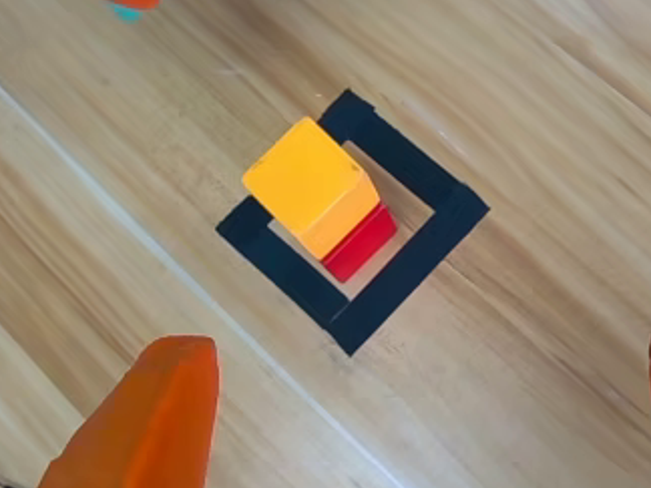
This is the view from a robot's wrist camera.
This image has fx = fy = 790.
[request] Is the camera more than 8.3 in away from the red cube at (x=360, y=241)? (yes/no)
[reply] yes
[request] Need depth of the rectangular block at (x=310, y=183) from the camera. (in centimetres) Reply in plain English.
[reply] The distance from the camera to the rectangular block at (x=310, y=183) is 33.2 cm.
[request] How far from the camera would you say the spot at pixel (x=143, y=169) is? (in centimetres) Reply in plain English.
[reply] The spot at pixel (x=143, y=169) is at a depth of 44.7 cm.
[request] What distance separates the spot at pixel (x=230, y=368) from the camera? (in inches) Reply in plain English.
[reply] The spot at pixel (x=230, y=368) sits 15.9 in from the camera.
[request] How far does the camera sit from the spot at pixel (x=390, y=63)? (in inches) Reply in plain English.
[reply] The range from the camera to the spot at pixel (x=390, y=63) is 16.8 in.
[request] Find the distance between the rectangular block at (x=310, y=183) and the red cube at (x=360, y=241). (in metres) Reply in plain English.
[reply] Measured point to point, the rectangular block at (x=310, y=183) and the red cube at (x=360, y=241) are 0.053 m apart.
